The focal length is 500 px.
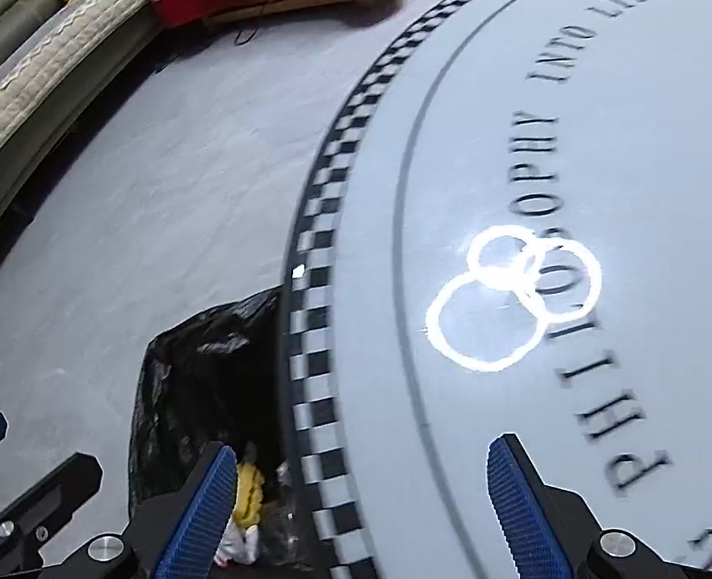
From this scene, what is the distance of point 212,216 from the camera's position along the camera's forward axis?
1012 millimetres

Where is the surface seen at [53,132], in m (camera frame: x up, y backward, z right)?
(0.538, -1.374, -1.002)

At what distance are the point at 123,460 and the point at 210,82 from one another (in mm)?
1127

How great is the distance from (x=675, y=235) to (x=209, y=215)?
95.4cm

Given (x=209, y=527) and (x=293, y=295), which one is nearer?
(x=209, y=527)

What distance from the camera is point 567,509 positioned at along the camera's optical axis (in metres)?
0.082

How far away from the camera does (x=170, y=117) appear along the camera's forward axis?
136.4cm

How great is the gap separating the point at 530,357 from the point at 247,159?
994 mm

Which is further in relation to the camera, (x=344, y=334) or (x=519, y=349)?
(x=344, y=334)

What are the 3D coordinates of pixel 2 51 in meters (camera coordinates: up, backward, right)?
(0.979, -1.435, -1.397)

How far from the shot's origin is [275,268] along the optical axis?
86.3 cm

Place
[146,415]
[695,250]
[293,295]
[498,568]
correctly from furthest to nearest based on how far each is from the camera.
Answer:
[146,415] > [293,295] > [695,250] > [498,568]

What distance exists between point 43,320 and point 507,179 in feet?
3.970

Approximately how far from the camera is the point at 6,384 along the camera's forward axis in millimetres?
1017

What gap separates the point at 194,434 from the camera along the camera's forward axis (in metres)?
0.572

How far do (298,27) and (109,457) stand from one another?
1297mm

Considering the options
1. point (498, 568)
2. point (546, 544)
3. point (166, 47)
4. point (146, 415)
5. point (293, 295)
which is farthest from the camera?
point (166, 47)

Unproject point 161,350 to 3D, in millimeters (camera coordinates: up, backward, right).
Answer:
(-71, -558, -232)

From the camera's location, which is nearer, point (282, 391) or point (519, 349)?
point (519, 349)

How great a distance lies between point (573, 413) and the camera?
0.173m

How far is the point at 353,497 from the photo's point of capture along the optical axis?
18.5 centimetres

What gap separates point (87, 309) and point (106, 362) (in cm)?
18.9

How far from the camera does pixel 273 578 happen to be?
0.493 meters
